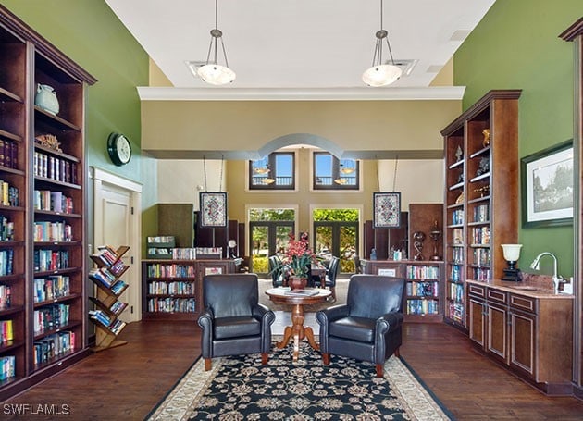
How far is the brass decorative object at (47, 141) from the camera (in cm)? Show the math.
Edges: (35, 136), (61, 145)
True span ≈ 28.0 cm
Span in the image = √((61 − 35)² + (145 − 136)²) = 28 px
Focal length ≈ 380 px
Distance = focal length × true span / span in the image = 380 × 28.0 / 28 = 380.0 cm
